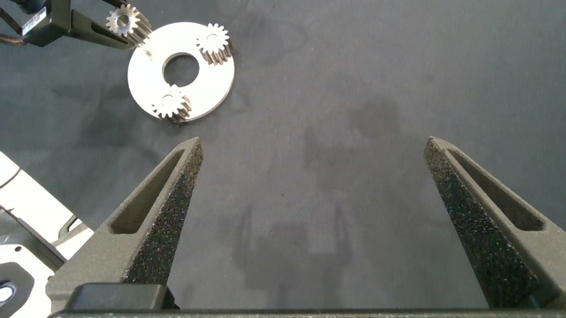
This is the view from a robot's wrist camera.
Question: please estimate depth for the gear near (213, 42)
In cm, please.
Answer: roughly 35.5 cm

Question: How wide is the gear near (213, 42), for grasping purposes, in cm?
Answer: roughly 4.1 cm

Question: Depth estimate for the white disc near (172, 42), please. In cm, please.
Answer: roughly 37.3 cm

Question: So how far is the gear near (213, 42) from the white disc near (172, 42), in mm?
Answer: roughly 62 mm

